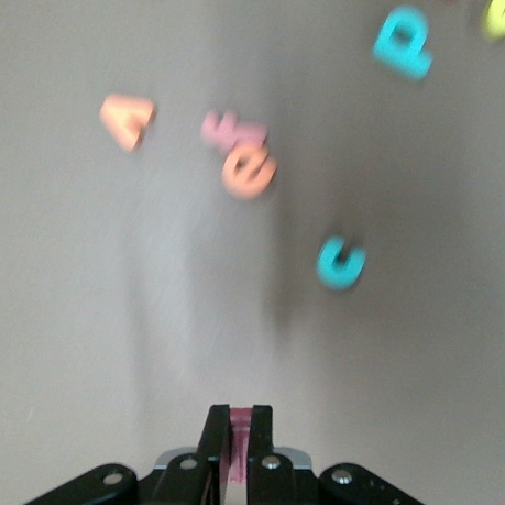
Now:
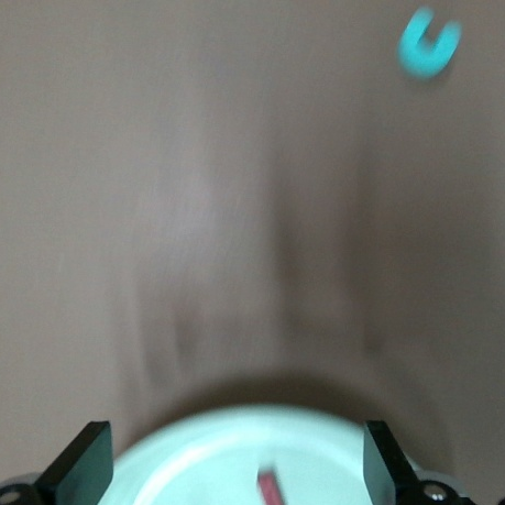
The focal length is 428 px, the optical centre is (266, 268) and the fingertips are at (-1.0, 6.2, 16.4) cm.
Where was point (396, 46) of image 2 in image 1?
[315, 267]
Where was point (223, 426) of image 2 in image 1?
out of view
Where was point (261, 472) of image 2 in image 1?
out of view
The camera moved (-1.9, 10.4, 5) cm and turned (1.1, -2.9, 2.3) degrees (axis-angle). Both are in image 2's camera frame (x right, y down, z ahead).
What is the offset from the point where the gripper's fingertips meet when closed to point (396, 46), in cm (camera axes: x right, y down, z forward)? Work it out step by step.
In image 1: (315, 267)
Lens distortion: small
Without the rotation = (315, 267) rotated by (-1.1, 2.9, -2.3) degrees = (337, 273)
Shift in y = 273 - 46 = 227 px
Pixels from centre = 273 - 268 = 5 px
Depth = (focal length · move down - pixels from centre · move ahead) / shift = (428 · 10.4 - 5 · 5) / 227 = (4451.2 - 25) / 227 = 4426.2 / 227 = 19.5 cm
Right of the camera ≈ 6.0 cm
Down from the camera ≈ -10.3 cm
Offset = (right, down, depth) - fingertips = (6.0, -10.3, 19.5) - (-1.0, 6.2, 16.4) = (7.0, -16.5, 3.1) cm
If I closed now, would that point be between the fingertips? no
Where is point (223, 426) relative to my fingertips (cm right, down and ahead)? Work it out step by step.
In image 1: out of view, so can't triangulate
Depth by eye ≈ 19.9 cm
Right of the camera = (x - centre x) · depth / focal length = (223 - 266) · 19.9 / 428 = -2.0 cm
Down from the camera = (y - centre y) · depth / focal length = (426 - 268) · 19.9 / 428 = 7.3 cm
Offset = (right, down, depth) - fingertips = (-2.0, 7.3, 19.9) - (-1.0, 6.2, 16.4) = (-1.0, 1.1, 3.5) cm
If I closed now, would that point be between the fingertips? no
